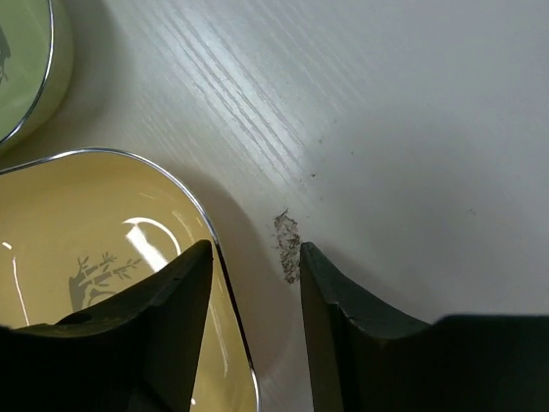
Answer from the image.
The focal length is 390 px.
the countertop at (388, 115) depth value:
0.155 m
distance between the plate at (65, 232) and the surface at (403, 117):
0.157 m
estimated 3D distance, the surface at (425, 231) to the countertop at (388, 115):
0.050 m
the surface at (300, 206) ↔ the surface at (501, 147) distance:
0.082 m
